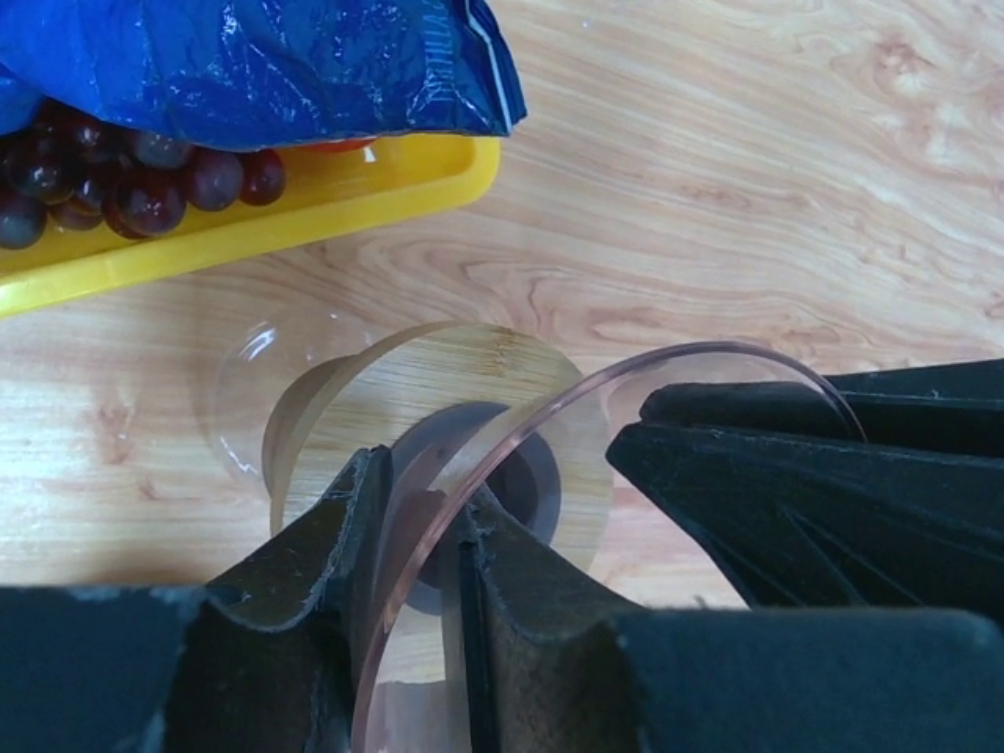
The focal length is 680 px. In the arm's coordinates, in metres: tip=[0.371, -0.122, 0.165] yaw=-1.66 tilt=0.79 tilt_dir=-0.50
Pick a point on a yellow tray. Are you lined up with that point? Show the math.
Yellow tray: at (207, 236)
Spot straight below the gripper: (397, 454)
Gap right in the picture ≈ -0.031 m
Gap up in the picture ≈ 0.050 m
Picture right, in the arm's axes = (cos(yaw), sin(yaw)) = (cos(-1.66), sin(-1.66)) = (-0.089, -0.996)
Picture up, in the arm's axes = (-sin(yaw), cos(yaw)) = (0.996, -0.089)
Move = gap right × picture right + gap up × picture up = -0.031 × (-0.089, -0.996) + 0.050 × (0.996, -0.089) = (0.053, 0.026) m
New position = tip + move = (0.371, -0.122) + (0.053, 0.026) = (0.424, -0.096) m
Length of the move = √(0.053² + 0.026²) = 0.059 m
Lined up (within 0.02 m)? 0.059 ≥ 0.02, so no
